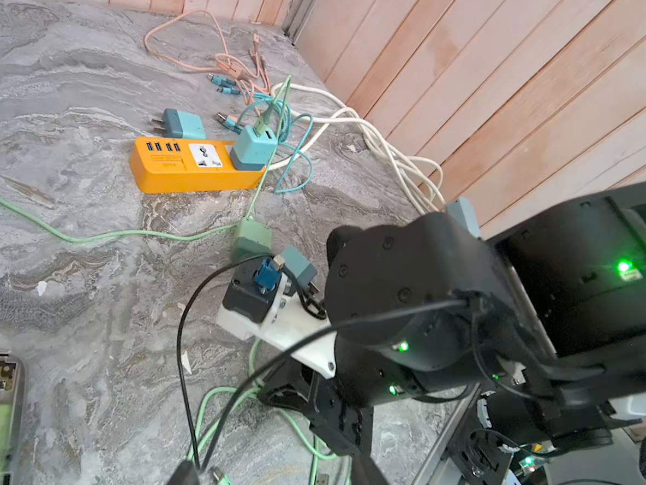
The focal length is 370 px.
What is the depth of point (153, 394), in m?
0.30
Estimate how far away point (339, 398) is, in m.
0.26
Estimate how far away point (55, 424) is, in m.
0.26
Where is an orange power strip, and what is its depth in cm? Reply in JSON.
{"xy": [173, 165], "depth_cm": 39.3}
